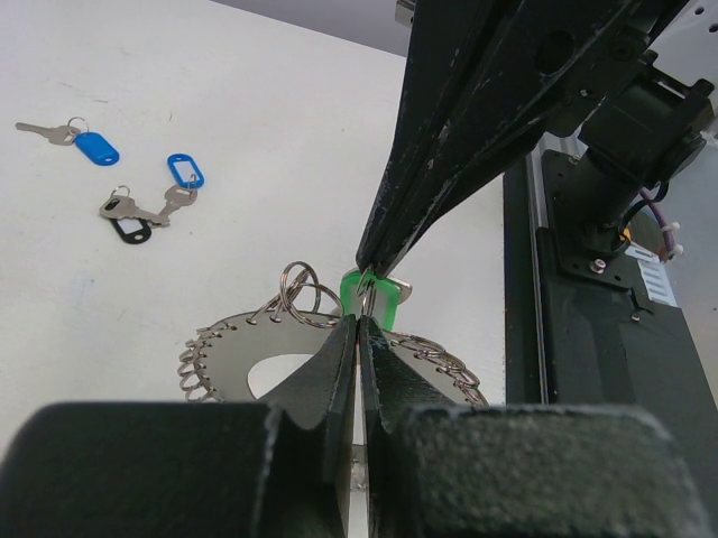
> I need to know if the flat grey plate near column 236, row 359 is closer than 33 cm to the camera. Return a boolean.
true
> How far would I have to move to get from the dark-tagged key near column 131, row 229 to pixel column 62, row 48 in a straight line? Use a full sentence.
The dark-tagged key near column 131, row 229 and pixel column 62, row 48 sit about 28.4 cm from each other.
> Looking at this photo, what's the depth of the green-tagged key near column 378, row 298? Use a full sentence.
The camera's distance to the green-tagged key near column 378, row 298 comes out to 15.3 cm.
> How far do you reckon the flat grey plate near column 236, row 359 is from the green-tagged key near column 378, row 298? Reply in plain English.
Straight-line distance, the flat grey plate near column 236, row 359 to the green-tagged key near column 378, row 298: 8.6 cm.
> Along the viewing direction, how far away is the dark-tagged key near column 131, row 229? Use a full sentence.
The camera is separated from the dark-tagged key near column 131, row 229 by 33.4 cm.
> how far apart pixel column 688, row 321 and pixel column 512, row 314
Use a full sentence.
The actual distance between pixel column 688, row 321 and pixel column 512, row 314 is close to 17.0 cm.
